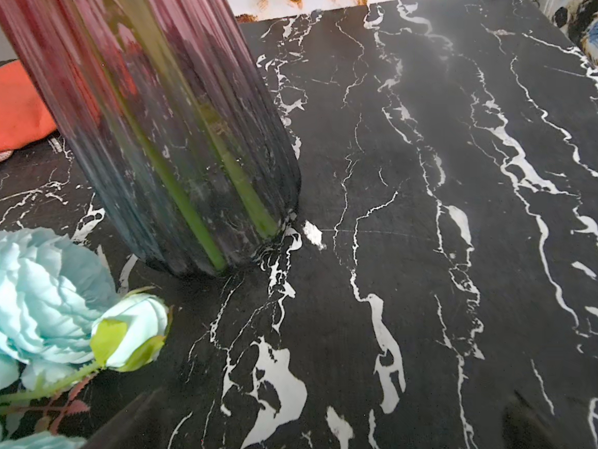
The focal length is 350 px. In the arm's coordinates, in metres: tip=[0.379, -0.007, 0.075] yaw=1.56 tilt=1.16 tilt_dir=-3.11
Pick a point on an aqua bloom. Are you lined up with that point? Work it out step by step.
Aqua bloom: pixel (34, 288)
Going straight down, the gripper lands at: (351, 448)
Gap right in the image ≈ -0.116 m
Gap up in the image ≈ 0.040 m
Image right, in the arm's axes = (cos(yaw), sin(yaw)) = (cos(1.56), sin(1.56)) = (0.011, 1.000)
Image up, in the arm's axes = (-sin(yaw), cos(yaw)) = (-1.000, 0.011)
Move = gap right · image right + gap up · image up = -0.116 · (0.011, 1.000) + 0.040 · (-1.000, 0.011) = (-0.041, -0.116) m
Target = tip + move = (0.379, -0.007) + (-0.041, -0.116) = (0.338, -0.123) m
Distance to move = √((-0.041)² + (-0.116)²) = 0.123 m
Lined up (within 0.02 m)? 0.123 ≥ 0.02, so no
